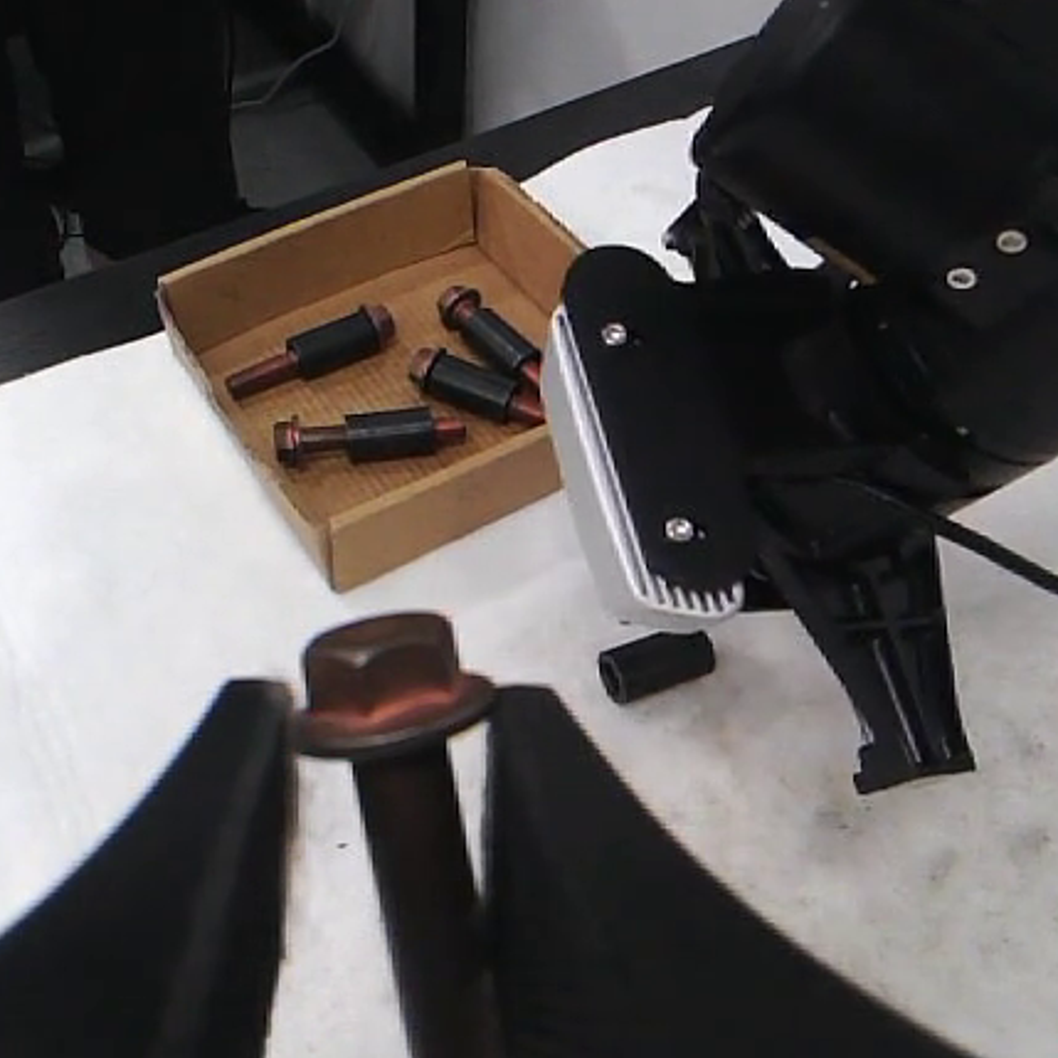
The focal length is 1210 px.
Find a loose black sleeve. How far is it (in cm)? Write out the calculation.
Position in the image: (657, 669)
Opposite edges: (604, 682), (710, 643)
Apparent span = sqrt((710 - 604)^2 + (682 - 643)^2) = 113 px
Physical span: about 3.6 cm
Distance from the camera = focal length * physical span / apparent span = 1210 * 3.6 / 113 = 38.5 cm
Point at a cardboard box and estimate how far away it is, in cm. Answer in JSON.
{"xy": [366, 538], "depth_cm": 41.4}
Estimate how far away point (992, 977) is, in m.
0.332
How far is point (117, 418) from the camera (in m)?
0.494
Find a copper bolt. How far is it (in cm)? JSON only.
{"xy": [390, 679], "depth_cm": 11.4}
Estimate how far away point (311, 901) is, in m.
0.355
